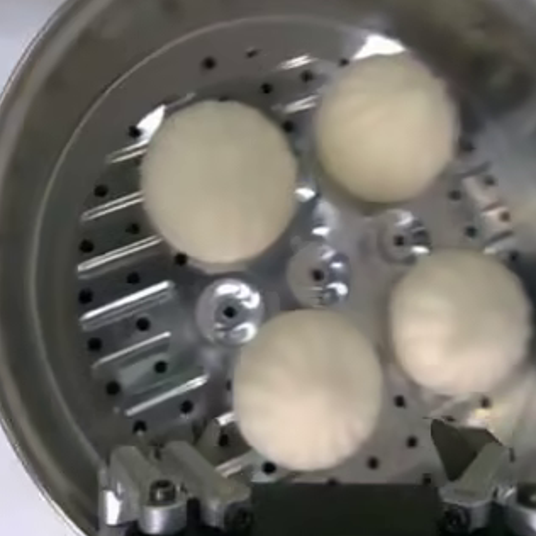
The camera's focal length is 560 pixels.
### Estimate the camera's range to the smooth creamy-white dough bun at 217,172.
Close to 25.7cm.

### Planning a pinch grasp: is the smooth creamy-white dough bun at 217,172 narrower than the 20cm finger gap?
yep

